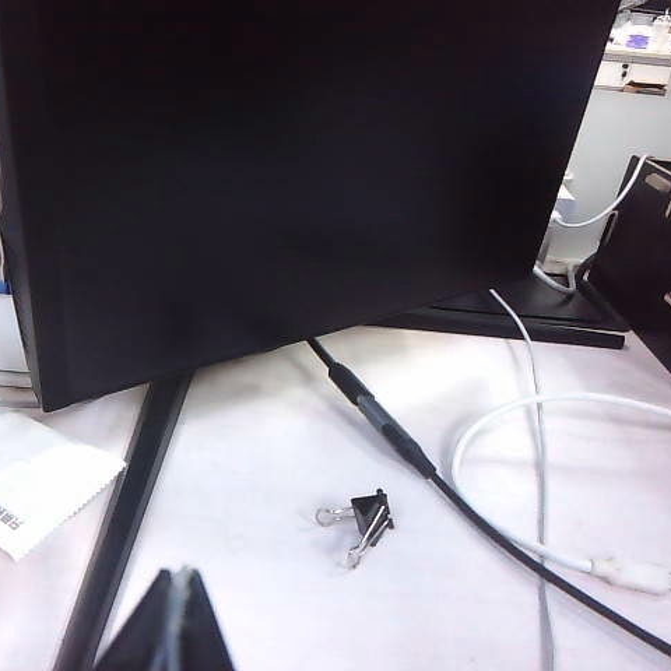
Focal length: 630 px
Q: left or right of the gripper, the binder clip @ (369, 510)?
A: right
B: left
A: A
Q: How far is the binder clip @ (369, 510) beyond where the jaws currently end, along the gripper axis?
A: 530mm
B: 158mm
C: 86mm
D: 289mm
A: B
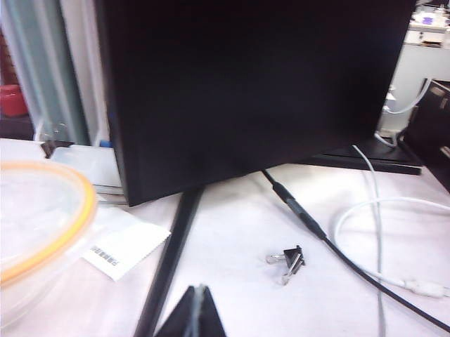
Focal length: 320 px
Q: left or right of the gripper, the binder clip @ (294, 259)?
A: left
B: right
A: B
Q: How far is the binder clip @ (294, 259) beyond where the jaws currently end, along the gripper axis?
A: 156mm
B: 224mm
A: A
